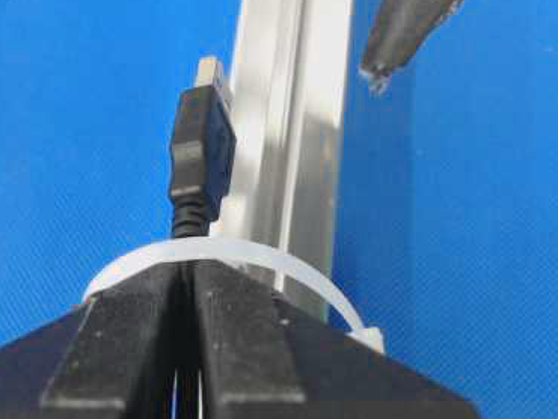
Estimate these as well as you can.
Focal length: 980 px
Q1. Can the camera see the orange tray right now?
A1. nope

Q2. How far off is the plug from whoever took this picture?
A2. 15.1 cm

